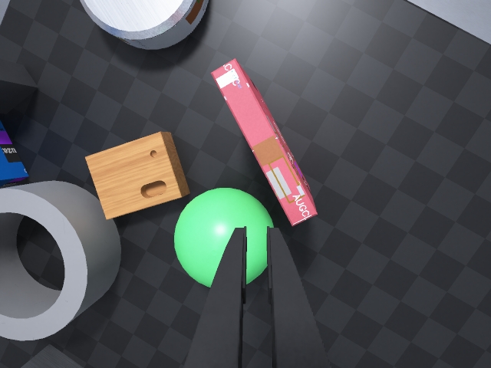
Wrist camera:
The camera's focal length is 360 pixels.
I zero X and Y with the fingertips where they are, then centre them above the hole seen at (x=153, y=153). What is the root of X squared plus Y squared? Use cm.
8.8
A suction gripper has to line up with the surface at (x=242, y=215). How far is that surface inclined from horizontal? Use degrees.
49
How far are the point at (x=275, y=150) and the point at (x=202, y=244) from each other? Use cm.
8.0
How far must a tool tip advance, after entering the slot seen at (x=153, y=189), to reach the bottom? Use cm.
0.8
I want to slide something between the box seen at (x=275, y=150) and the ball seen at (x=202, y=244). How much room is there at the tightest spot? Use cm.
1.9
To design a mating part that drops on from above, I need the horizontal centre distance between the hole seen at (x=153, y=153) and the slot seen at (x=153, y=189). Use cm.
2.5
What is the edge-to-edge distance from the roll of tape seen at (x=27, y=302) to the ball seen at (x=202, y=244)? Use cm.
5.9
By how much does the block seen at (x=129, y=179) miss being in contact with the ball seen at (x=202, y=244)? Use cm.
1.0
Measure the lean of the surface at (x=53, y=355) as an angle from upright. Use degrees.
0
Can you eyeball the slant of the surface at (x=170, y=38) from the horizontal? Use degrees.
90
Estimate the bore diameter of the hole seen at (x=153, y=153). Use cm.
0.5
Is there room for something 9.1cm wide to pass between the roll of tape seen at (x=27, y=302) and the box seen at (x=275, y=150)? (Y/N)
Y
